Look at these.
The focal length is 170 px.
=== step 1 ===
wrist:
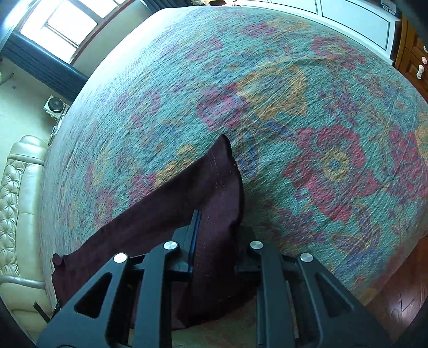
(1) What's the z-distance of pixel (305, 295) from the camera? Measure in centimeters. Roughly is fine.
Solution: Approx. 5 cm.
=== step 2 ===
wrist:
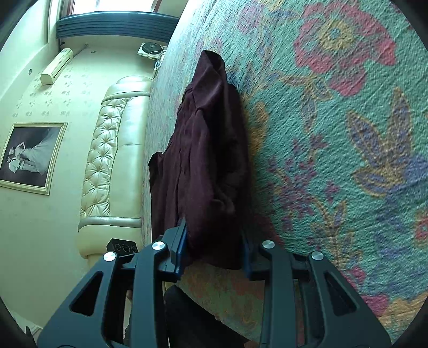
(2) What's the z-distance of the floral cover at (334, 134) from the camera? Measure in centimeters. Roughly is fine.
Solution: Approx. 7 cm.
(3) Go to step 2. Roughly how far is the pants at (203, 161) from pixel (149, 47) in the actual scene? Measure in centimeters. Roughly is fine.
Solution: Approx. 291 cm.
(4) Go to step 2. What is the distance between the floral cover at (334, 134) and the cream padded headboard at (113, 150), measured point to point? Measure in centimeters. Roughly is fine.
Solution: Approx. 156 cm.
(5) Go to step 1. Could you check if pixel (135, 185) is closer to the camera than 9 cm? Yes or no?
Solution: No.
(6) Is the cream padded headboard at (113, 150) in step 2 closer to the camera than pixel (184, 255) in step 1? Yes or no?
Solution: No.
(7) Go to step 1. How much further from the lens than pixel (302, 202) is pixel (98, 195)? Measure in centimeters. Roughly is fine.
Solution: Approx. 11 cm.
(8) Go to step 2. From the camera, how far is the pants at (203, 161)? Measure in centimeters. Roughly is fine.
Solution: Approx. 11 cm.
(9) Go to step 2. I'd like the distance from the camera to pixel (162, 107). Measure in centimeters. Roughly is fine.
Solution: Approx. 61 cm.
